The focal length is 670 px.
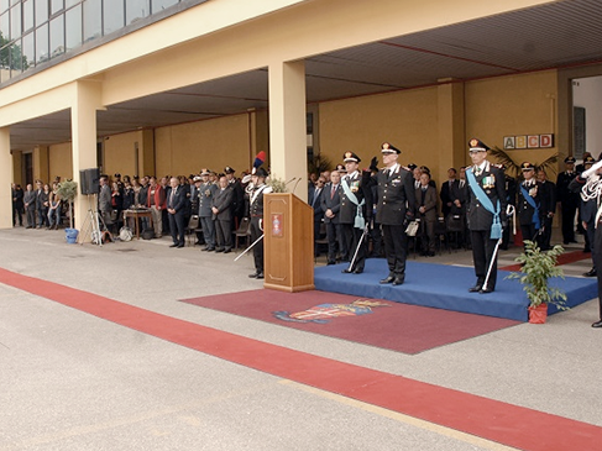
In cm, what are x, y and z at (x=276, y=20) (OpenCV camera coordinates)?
(-45, -369, 1199)

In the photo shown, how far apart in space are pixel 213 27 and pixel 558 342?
8.65 meters

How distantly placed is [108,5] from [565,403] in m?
15.0

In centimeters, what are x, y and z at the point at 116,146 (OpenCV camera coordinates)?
(-811, -349, 2903)

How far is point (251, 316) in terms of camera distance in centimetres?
797

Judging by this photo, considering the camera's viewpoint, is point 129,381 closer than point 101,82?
Yes

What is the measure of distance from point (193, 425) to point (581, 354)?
3.68 meters

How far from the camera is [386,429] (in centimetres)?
432

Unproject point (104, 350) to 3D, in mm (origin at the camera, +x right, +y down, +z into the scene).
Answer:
(-1927, 1225, 6458)

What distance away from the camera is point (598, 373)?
5.53 metres

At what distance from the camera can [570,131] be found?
14.4 metres

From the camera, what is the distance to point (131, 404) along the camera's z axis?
15.8 feet

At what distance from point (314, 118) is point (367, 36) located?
9089 mm

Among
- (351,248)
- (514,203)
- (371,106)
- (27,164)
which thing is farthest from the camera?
(27,164)

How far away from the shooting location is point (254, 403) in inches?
190

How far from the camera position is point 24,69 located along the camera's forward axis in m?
21.6

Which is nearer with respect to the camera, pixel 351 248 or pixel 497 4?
pixel 497 4

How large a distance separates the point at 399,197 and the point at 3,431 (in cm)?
622

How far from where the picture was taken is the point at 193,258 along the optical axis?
14.0 metres

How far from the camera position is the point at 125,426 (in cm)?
435

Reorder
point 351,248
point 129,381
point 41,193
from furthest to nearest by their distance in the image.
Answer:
point 41,193, point 351,248, point 129,381

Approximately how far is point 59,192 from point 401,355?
46.8ft

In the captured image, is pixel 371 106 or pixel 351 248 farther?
pixel 371 106
